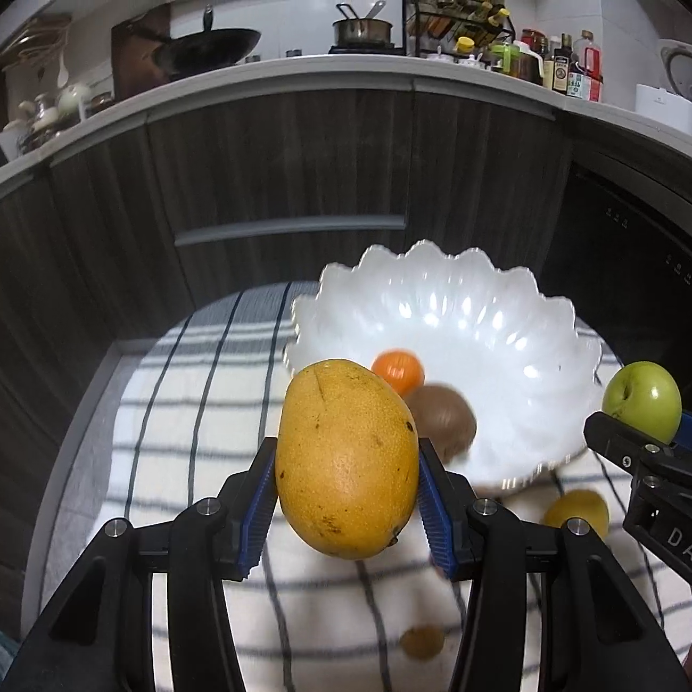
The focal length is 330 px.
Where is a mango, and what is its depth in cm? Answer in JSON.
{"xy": [348, 433], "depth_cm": 9.5}
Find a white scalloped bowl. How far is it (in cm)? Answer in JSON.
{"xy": [481, 328], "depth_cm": 34.2}
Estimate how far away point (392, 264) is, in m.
0.352
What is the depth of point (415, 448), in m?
0.102
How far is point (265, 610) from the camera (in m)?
0.167
